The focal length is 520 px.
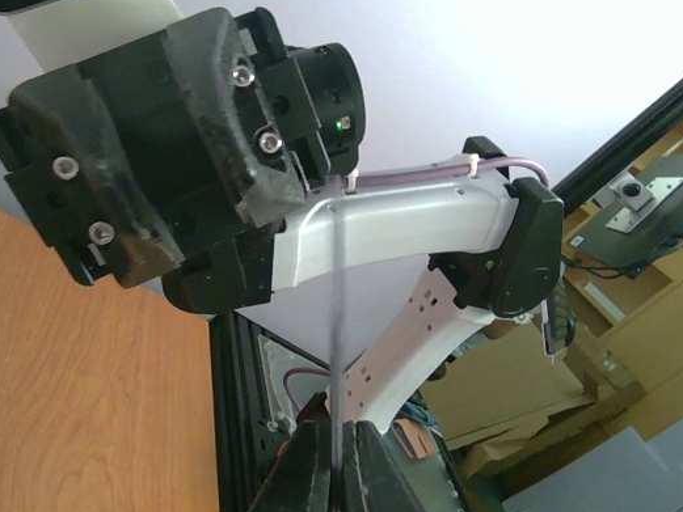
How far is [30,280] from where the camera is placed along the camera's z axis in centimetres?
54.6

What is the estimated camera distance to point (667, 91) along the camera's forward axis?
31.69 inches

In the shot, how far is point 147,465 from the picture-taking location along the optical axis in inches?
19.18

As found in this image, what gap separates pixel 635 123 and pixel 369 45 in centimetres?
46.2

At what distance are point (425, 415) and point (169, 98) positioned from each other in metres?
1.031

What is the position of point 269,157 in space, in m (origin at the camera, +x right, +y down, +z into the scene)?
(-0.023, -0.031, 0.161)

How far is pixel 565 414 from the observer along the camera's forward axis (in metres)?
3.237

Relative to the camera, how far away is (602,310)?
12.059 ft

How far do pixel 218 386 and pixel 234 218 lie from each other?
53.9 centimetres

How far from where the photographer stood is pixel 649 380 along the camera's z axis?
3238 millimetres

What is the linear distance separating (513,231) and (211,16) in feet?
0.925

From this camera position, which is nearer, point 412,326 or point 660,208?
point 412,326

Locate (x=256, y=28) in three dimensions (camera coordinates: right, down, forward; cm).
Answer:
(-3.0, -8.0, 17.9)

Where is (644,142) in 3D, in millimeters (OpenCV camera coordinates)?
(476, -179, 818)

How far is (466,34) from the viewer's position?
0.677 metres

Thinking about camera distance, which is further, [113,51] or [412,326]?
[412,326]

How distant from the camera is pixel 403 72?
0.684 metres

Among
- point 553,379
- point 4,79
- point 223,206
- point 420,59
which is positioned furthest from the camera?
point 553,379

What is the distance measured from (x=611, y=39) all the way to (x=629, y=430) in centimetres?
290.7

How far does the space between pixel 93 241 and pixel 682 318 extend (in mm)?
3885

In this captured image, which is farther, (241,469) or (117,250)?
(241,469)

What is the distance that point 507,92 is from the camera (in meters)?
0.738

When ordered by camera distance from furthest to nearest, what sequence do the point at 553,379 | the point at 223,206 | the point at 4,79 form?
the point at 553,379 > the point at 4,79 > the point at 223,206
